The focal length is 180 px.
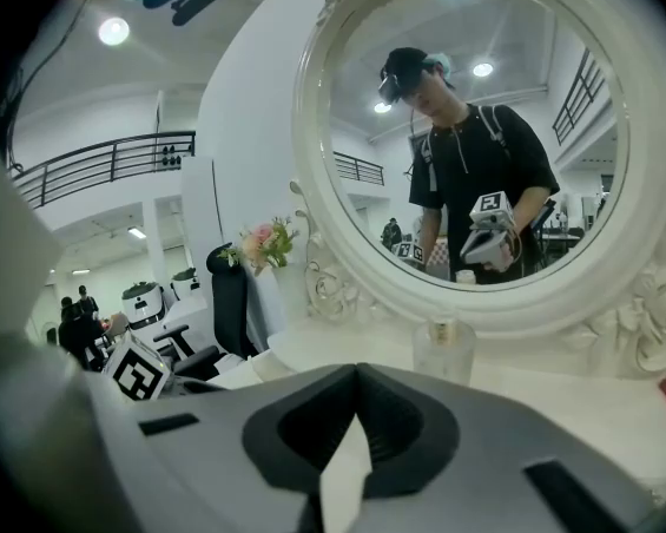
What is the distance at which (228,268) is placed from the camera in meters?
0.935

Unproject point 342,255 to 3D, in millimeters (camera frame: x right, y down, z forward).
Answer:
(16, -19, 297)

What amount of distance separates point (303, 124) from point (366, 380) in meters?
0.424

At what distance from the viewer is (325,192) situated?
0.314 m

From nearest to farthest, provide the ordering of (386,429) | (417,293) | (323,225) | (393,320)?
(386,429)
(417,293)
(393,320)
(323,225)

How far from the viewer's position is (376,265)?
10.20 inches

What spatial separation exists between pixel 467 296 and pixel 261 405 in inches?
9.09

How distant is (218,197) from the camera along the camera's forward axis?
116.8 cm

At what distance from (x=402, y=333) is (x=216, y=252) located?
1124 millimetres

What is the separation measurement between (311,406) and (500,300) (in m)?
0.216

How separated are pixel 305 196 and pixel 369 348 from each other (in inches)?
12.08

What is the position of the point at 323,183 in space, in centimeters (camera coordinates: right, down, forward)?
(-1.9, -15.5, 31.8)

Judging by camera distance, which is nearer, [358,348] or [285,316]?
[358,348]

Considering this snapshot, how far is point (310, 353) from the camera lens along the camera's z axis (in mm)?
306

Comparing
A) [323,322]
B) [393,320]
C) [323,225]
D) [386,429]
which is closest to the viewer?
[386,429]

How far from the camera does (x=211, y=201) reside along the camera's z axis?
4.036 feet

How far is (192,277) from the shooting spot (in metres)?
2.083

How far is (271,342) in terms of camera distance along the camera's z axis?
14.63 inches

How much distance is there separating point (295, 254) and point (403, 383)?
0.399 metres

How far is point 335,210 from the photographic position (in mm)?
307

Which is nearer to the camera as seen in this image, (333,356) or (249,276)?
(333,356)

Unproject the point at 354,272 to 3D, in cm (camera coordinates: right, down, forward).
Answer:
(3.4, 1.0, 28.7)
